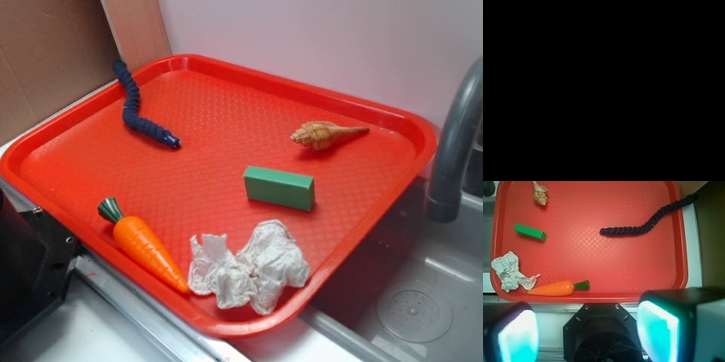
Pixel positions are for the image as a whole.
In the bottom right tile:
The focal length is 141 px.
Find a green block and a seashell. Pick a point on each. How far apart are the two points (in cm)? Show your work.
Green block: pixel (530, 232), depth: about 27.4 cm
Seashell: pixel (539, 193), depth: about 27.4 cm
Offset across the image: about 8.0 cm
Depth offset = 27.4 - 27.4 = 0.0 cm
Straight-line distance = sqrt(offset across the image^2 + depth offset^2) = sqrt(8.0^2 + 0.0^2) = 8.0 cm
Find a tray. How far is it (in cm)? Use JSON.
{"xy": [586, 297], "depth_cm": 27.8}
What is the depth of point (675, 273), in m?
0.293
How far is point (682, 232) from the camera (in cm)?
29.0
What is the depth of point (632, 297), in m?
0.281
